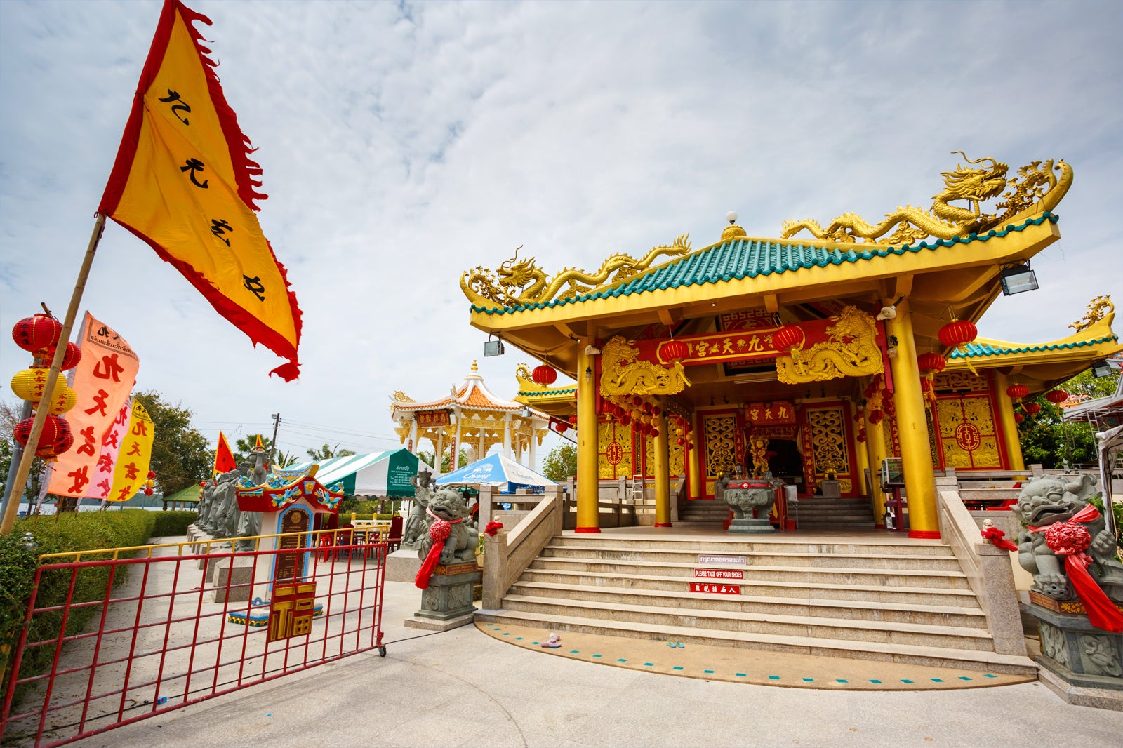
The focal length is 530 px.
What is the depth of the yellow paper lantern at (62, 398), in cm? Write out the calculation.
Opposite edges: (72, 388), (53, 415)
Physical size ≈ 30.7 cm
Size in the image = √((72 - 53)² + (415 - 388)²) = 33 px
Distance from the camera = focal length · physical size / size in the image = 530 · 30.7 / 33 = 493.1 cm
